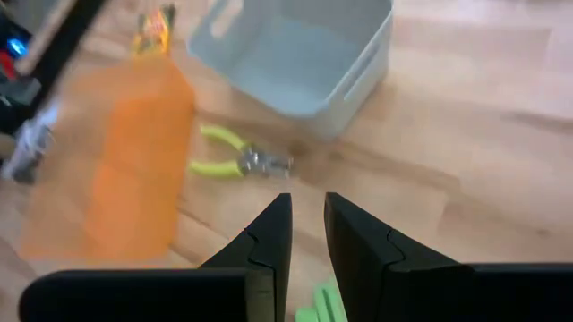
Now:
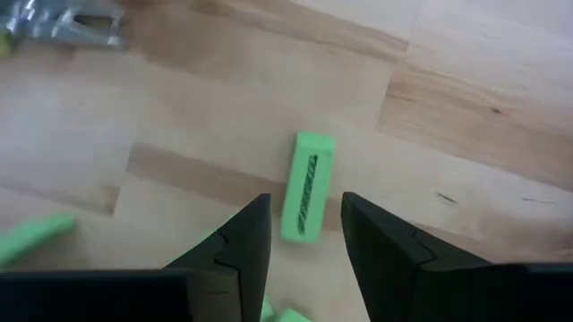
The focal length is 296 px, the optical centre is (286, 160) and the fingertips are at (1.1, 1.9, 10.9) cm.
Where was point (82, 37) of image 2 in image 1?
[273, 172]
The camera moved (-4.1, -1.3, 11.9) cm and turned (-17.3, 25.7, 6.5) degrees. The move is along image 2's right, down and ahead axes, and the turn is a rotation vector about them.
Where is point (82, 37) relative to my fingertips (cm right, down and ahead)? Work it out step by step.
In image 1: (273, 172)
Lens distortion: too large to triangulate
Depth by eye ≈ 15.6 cm
Right of the camera ≈ -10.9 cm
Down from the camera ≈ -6.6 cm
From the fingertips = (right, down, depth) - fingertips = (-10.9, -6.6, 15.6) - (1.1, 1.9, 10.9) = (-12.0, -8.5, 4.7) cm
Between the fingers? no
